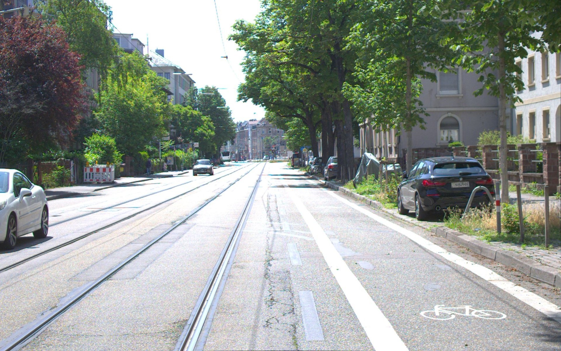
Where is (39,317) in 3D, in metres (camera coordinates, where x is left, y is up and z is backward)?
(2.22, -1.34, -9.30)

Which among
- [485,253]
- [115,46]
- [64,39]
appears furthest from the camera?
[115,46]

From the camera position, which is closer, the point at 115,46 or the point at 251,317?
the point at 251,317

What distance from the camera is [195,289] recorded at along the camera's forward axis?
35.8 feet

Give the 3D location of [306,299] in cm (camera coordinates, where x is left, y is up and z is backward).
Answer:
(-28, -127, -1004)

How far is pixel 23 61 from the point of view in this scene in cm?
4591

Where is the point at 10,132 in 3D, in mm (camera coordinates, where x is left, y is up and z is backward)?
(12125, 1751, -45262)

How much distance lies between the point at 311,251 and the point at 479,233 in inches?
137

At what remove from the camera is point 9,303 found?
10038mm

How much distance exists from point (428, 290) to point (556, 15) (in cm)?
384

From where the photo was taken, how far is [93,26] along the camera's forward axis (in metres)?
64.7

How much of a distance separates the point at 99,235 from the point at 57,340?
1046 cm

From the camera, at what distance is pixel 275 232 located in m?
18.8

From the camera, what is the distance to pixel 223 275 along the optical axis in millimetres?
12505

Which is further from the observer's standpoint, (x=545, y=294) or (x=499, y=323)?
(x=545, y=294)

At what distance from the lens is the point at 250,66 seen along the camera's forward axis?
73.2 metres

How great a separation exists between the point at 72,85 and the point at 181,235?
30.9m

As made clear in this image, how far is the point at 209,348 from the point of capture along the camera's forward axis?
7628mm

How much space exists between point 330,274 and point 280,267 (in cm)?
107

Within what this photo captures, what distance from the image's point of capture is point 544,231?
1684 centimetres

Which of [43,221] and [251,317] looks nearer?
[251,317]

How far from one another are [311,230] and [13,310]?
987 cm

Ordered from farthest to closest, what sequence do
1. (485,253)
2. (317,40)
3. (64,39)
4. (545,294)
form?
(317,40) > (64,39) > (485,253) > (545,294)
